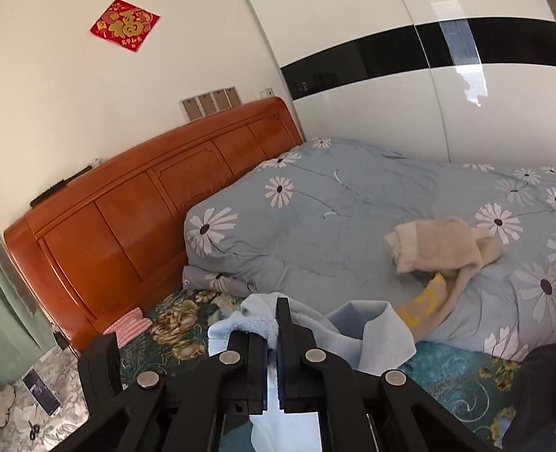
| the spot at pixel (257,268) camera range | 82.8 cm |
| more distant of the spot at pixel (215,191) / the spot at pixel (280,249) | The spot at pixel (215,191) |
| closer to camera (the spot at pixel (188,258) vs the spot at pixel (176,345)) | The spot at pixel (176,345) |
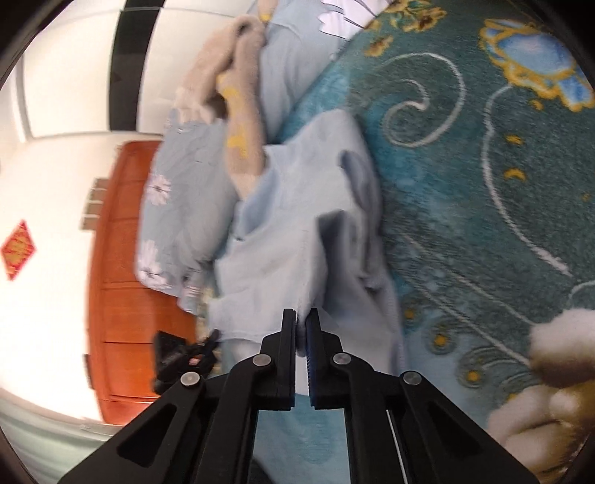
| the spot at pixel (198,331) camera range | 87.9 cm |
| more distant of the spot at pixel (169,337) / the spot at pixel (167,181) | The spot at pixel (167,181) |
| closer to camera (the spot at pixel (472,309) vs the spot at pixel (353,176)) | The spot at pixel (472,309) |
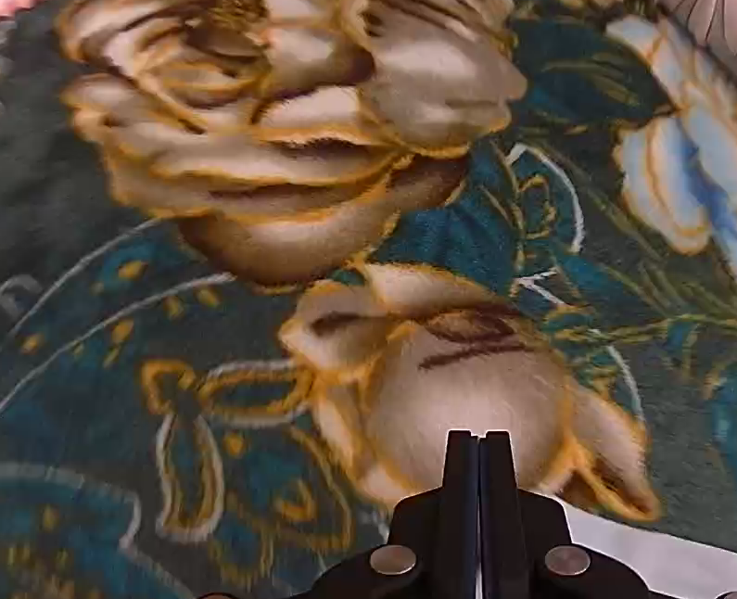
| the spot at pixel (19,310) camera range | 15.3 cm |
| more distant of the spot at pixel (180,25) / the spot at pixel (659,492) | The spot at pixel (180,25) |
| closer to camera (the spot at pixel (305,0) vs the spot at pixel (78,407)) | The spot at pixel (78,407) |
